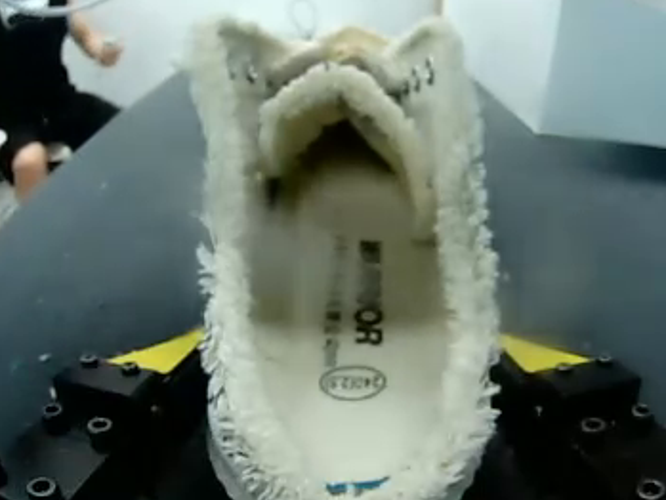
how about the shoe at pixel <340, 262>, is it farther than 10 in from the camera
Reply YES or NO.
NO

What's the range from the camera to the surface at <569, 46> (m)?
0.259 m

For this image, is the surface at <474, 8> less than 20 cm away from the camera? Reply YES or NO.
NO

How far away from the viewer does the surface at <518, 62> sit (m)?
0.328 m

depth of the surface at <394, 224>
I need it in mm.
132 mm

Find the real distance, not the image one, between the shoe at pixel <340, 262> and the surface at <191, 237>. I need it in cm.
9.6 cm

